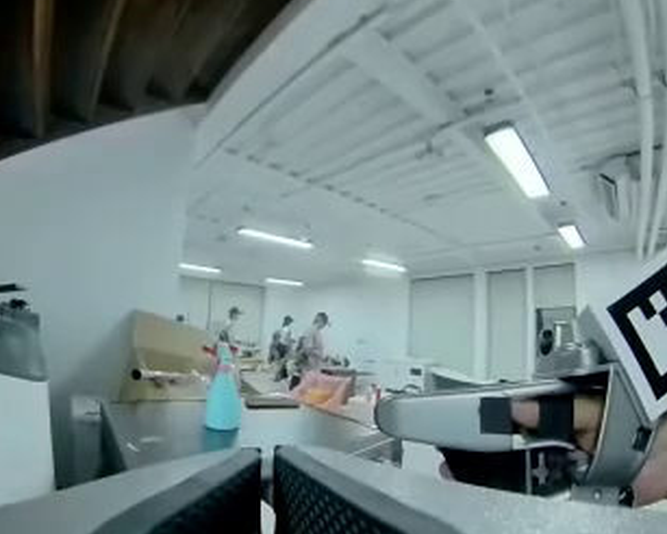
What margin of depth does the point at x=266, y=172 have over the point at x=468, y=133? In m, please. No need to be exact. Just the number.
1.0
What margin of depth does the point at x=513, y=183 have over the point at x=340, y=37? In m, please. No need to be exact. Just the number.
1.6
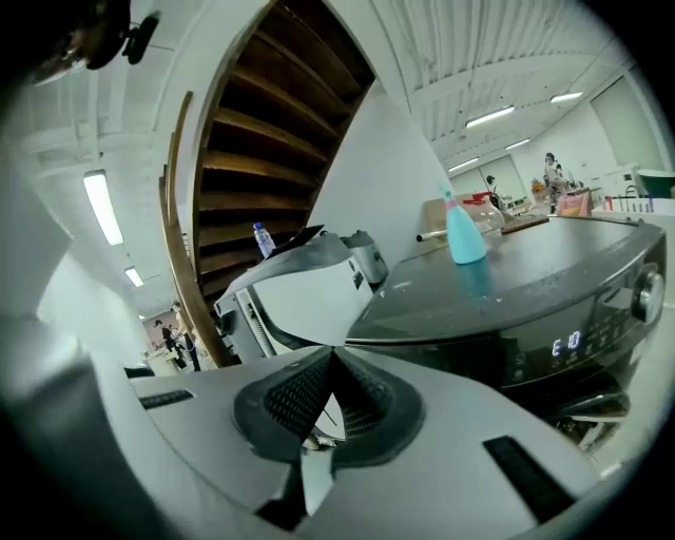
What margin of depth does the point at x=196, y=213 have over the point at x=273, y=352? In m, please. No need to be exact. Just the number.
0.3
